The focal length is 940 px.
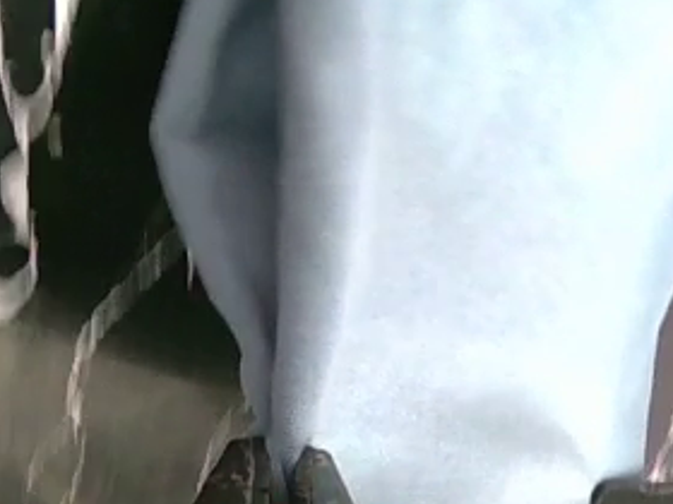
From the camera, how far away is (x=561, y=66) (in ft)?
0.870

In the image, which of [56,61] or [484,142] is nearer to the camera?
[56,61]

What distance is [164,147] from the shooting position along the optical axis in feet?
0.603

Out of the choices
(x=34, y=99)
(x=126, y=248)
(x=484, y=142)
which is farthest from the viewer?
(x=484, y=142)

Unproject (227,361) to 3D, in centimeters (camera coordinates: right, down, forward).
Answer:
(-2.7, 2.7, 22.9)

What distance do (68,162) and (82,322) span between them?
35 mm

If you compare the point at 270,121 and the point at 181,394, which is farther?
the point at 181,394

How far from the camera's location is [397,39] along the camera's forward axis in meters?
0.215

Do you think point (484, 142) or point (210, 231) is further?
point (484, 142)

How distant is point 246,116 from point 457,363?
108mm

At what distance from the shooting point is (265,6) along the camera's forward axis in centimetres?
18.5

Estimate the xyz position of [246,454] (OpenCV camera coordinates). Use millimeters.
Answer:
(-13, 30, 134)

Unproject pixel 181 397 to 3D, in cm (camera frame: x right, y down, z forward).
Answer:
(-3.7, 3.5, 22.0)

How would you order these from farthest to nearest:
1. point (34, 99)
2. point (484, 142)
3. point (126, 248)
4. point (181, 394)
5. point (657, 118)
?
point (657, 118)
point (484, 142)
point (181, 394)
point (126, 248)
point (34, 99)

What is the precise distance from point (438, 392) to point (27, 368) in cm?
11.7

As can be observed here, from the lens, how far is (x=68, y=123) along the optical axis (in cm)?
17.3

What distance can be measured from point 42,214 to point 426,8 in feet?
0.327

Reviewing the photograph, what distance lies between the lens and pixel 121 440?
8.30 inches

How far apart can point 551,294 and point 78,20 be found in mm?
175

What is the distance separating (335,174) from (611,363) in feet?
0.591

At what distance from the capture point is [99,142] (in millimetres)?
180

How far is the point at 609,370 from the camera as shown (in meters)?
0.328

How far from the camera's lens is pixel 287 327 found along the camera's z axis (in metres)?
0.176
